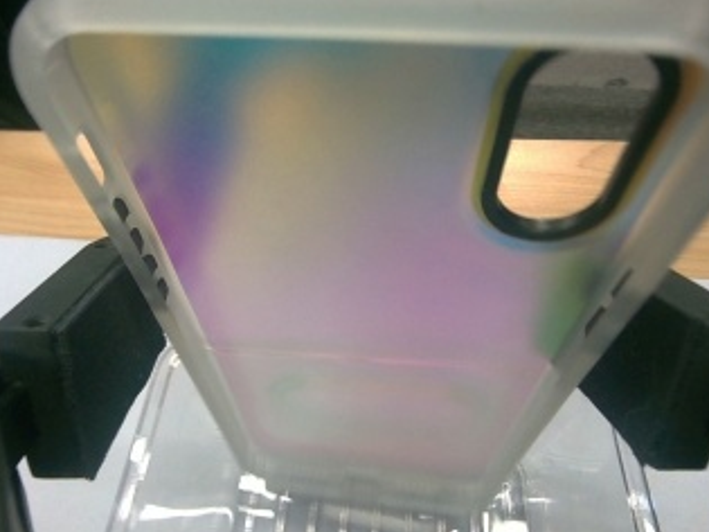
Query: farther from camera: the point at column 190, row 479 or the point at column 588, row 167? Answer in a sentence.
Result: For the point at column 190, row 479 versus the point at column 588, row 167, the deeper object is the point at column 588, row 167.
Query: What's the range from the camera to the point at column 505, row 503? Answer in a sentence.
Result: Seen from the camera, the point at column 505, row 503 lies at a depth of 16 cm.
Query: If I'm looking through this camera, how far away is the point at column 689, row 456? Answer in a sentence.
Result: From the lens, the point at column 689, row 456 is about 8 cm away.
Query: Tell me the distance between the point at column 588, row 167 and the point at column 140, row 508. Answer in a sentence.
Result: The segment joining the point at column 588, row 167 and the point at column 140, row 508 has a length of 26 cm.
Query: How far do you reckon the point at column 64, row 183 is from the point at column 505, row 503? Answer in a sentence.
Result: A string stretched from the point at column 64, row 183 to the point at column 505, row 503 would measure 29 cm.
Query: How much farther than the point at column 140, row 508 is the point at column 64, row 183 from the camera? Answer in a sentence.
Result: The distance from the camera to the point at column 64, row 183 exceeds that to the point at column 140, row 508 by 12 cm.
